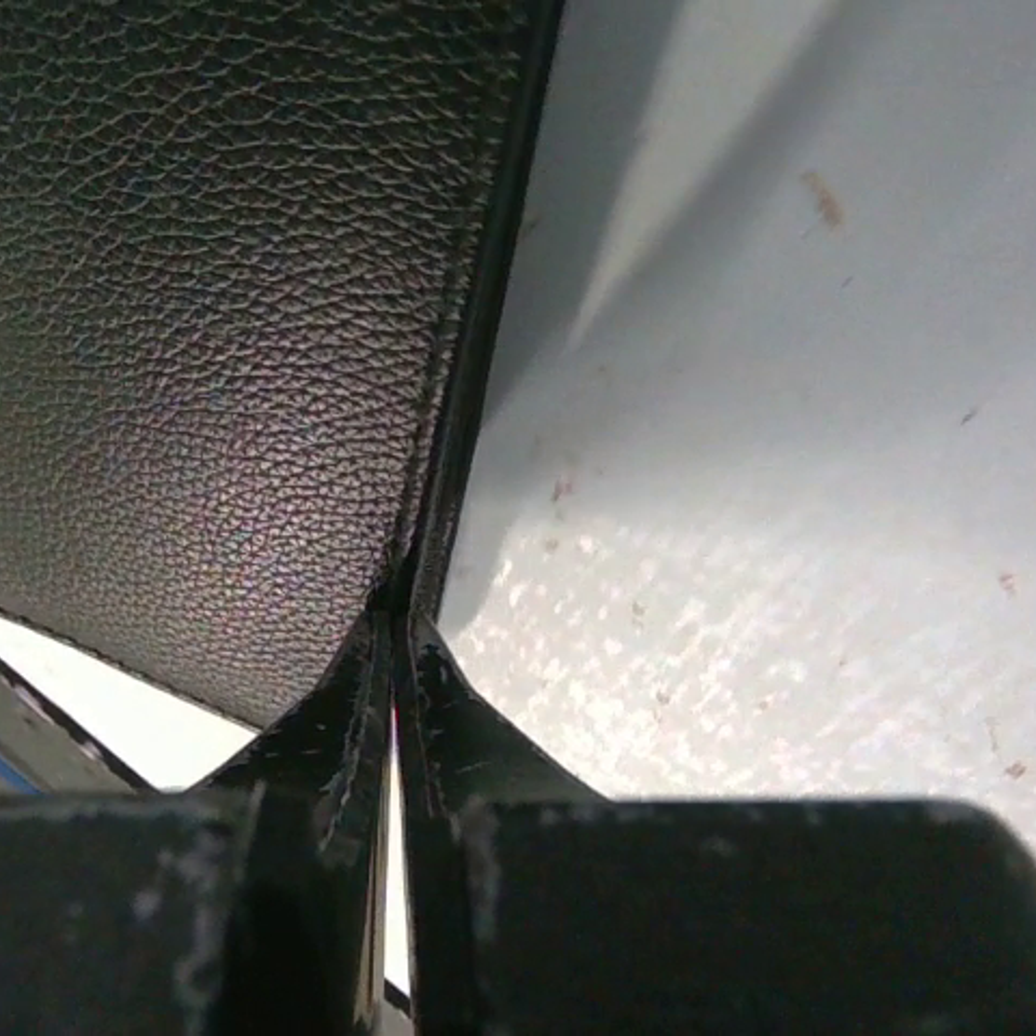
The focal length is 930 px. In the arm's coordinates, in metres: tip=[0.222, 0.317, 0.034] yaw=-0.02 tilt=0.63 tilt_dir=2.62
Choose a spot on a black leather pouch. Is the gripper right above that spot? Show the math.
Black leather pouch: at (184, 193)
Going straight down, the gripper lands at: (460, 562)
Gap right in the image ≈ -0.035 m
Gap up in the image ≈ 0.063 m
Image right, in the arm's axes = (cos(yaw), sin(yaw)) = (cos(-0.02), sin(-0.02)) = (1.000, -0.020)
Image up, in the arm's axes = (-sin(yaw), cos(yaw)) = (0.020, 1.000)
Move = gap right · image right + gap up · image up = -0.035 · (1.000, -0.020) + 0.063 · (0.020, 1.000) = (-0.034, 0.064) m
Target = tip + move = (0.222, 0.317) + (-0.034, 0.064) = (0.188, 0.381) m
Length of the move = √((-0.034)² + 0.064²) = 0.072 m
Lined up (within 0.02 m)? 0.072 ≥ 0.02, so no
